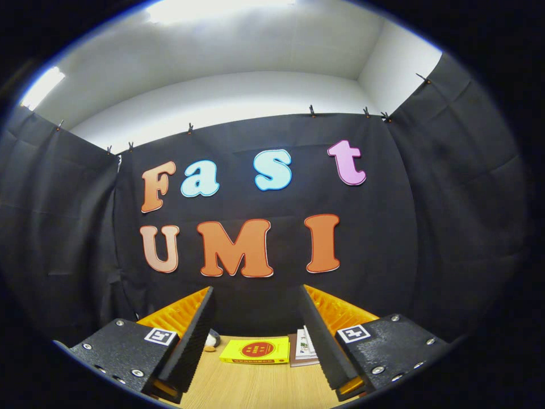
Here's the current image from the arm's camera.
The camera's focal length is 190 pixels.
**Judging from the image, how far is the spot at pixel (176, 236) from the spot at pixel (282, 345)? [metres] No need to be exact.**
0.81

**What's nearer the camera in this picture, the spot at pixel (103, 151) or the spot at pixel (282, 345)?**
spot at pixel (282, 345)

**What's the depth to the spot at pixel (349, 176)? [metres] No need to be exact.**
0.88

